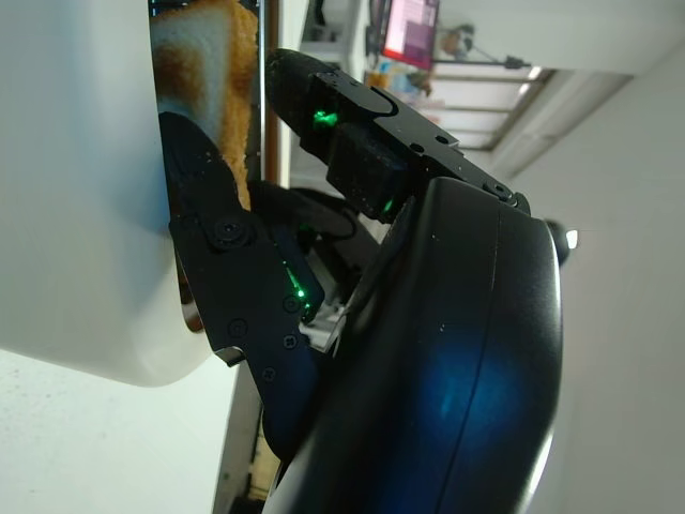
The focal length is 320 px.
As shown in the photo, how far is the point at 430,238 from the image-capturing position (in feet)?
0.218

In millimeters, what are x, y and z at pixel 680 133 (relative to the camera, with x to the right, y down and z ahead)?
(2511, -848, 2212)

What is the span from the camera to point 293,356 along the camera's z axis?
0.069 m

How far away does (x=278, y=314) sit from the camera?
72mm

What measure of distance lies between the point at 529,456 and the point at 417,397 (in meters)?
0.022

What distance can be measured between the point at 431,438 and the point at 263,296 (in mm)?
43

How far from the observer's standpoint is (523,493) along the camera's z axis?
0.170 ft

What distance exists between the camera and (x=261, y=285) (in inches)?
2.93

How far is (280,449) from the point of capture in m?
0.064

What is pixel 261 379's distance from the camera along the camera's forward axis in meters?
0.068

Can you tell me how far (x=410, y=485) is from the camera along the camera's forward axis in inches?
1.95

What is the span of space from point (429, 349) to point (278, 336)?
3.2 cm

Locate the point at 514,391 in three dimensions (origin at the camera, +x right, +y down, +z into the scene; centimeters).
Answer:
(3.2, 2.4, 5.5)

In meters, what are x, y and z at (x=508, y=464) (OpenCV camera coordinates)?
(0.029, 0.035, 0.052)

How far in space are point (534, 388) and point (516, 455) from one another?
1.2 centimetres

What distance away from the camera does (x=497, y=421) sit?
2.10 inches
